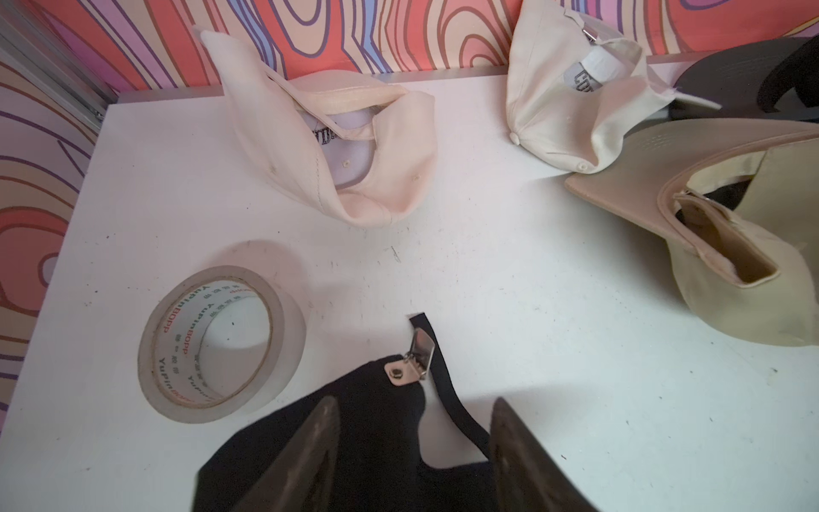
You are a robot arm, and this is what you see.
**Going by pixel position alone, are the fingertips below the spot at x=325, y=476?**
no

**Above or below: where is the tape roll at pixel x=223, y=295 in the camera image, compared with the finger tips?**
above

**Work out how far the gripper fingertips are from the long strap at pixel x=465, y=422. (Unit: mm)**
149 mm

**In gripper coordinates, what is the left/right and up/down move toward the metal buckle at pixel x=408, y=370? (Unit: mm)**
left 3 mm, then down 96 mm

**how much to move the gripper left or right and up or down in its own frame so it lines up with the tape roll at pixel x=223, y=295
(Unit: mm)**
left 151 mm, then down 45 mm

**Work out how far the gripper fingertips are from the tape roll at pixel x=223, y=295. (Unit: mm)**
203 mm

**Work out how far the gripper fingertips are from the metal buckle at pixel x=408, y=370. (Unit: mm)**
141 mm

